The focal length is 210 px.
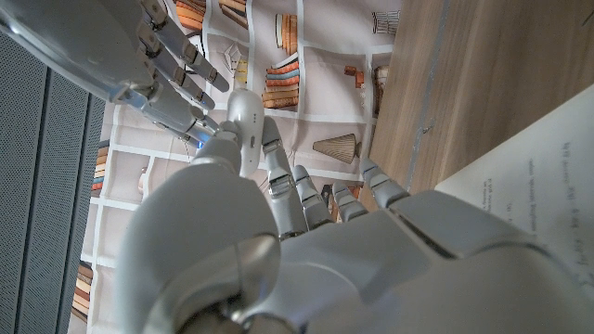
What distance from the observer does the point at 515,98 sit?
0.547 feet

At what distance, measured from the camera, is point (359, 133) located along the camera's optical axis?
0.571m

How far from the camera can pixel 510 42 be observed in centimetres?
18.2

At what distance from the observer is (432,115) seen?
0.951ft

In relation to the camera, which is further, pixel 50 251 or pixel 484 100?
pixel 50 251

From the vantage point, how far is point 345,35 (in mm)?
596

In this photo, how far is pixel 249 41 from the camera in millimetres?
626

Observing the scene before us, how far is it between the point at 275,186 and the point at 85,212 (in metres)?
1.764

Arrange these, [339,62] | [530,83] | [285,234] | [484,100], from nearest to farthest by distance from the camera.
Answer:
1. [285,234]
2. [530,83]
3. [484,100]
4. [339,62]

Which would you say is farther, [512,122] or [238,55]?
[238,55]

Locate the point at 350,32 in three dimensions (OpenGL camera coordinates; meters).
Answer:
(0.167, 0.369, -0.592)

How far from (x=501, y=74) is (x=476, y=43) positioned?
0.216 ft

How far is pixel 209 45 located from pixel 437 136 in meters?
0.623

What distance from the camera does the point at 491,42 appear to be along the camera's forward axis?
205 millimetres

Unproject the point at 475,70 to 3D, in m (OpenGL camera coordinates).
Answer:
(0.194, 0.099, -0.219)

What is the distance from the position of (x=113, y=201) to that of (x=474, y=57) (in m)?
0.917

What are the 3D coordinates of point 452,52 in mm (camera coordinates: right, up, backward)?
(208, 143, -269)

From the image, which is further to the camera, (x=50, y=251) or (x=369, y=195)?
(x=50, y=251)

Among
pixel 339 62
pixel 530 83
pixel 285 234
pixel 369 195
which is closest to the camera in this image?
pixel 285 234

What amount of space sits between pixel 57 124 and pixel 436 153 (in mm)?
1645

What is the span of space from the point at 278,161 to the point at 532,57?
0.209m

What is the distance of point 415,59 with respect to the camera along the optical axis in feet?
1.277

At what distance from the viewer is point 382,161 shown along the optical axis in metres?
0.457
